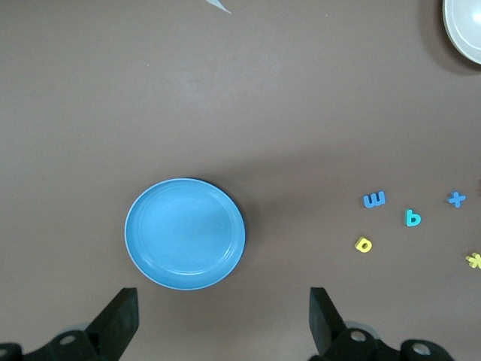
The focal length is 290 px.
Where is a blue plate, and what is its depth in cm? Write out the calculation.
Pixel: (186, 229)
Edge pixels: (125, 234), (244, 234)
Apparent size = 244 - 125 = 119 px
True size: about 19.7 cm
Distance = focal length * true size / apparent size = 290 * 19.7 / 119 = 48.0 cm
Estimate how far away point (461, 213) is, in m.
0.522
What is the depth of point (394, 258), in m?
0.534
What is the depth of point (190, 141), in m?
0.472
